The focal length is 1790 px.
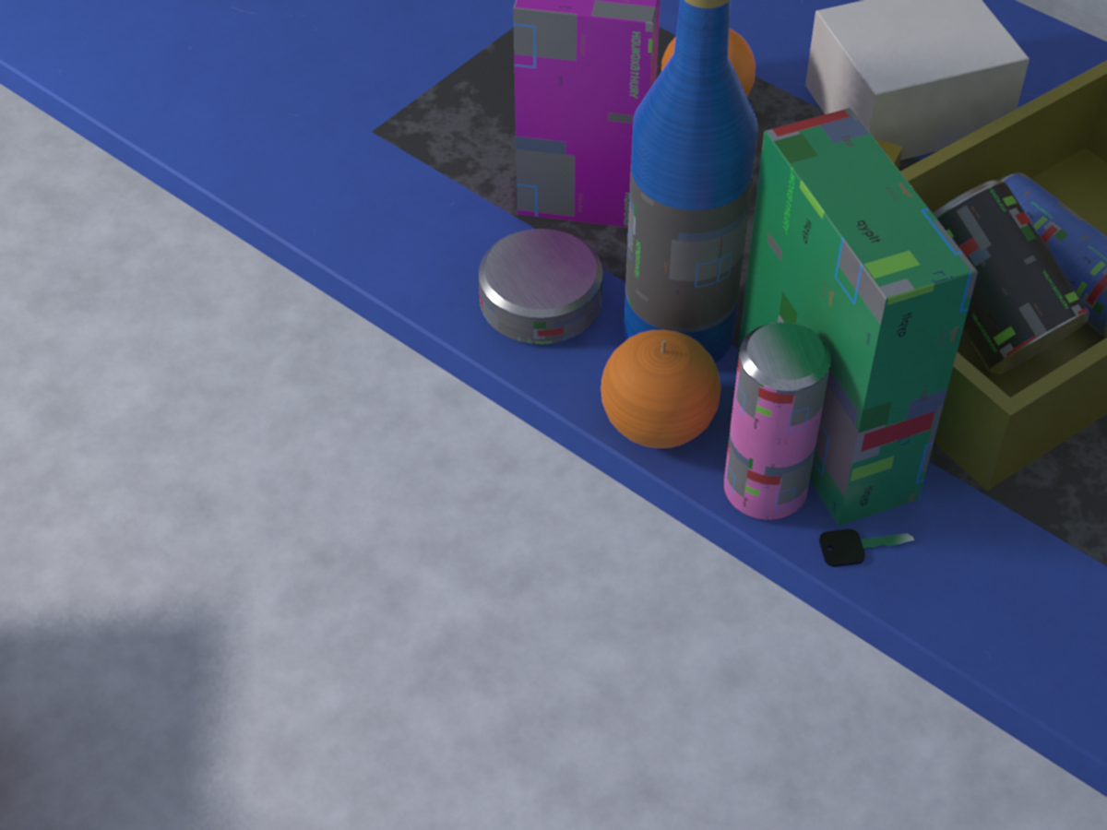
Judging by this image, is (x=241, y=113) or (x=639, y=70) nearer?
(x=639, y=70)

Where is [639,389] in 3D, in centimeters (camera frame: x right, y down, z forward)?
(5.4, -1.6, 111.8)

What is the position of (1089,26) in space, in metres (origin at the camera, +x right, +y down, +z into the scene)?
(0.856, -0.622, 2.862)

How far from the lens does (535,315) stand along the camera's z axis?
47.21 inches

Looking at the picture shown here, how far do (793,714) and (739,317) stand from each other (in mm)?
947

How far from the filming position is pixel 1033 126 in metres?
1.279

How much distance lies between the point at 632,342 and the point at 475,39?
409mm

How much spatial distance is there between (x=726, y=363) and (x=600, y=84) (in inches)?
8.13

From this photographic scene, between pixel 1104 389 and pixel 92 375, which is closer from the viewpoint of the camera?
pixel 1104 389

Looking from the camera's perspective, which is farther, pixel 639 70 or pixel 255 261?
pixel 255 261

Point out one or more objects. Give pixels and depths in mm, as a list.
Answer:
- box [862, 300]: 995 mm

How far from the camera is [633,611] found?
2170 millimetres

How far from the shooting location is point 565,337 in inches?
48.01

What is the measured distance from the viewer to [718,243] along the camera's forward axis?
1.121 meters

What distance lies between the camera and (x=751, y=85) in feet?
4.432

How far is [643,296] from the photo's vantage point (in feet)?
3.836

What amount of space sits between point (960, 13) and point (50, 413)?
4.745 feet

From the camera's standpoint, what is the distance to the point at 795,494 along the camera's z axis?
1.112 meters
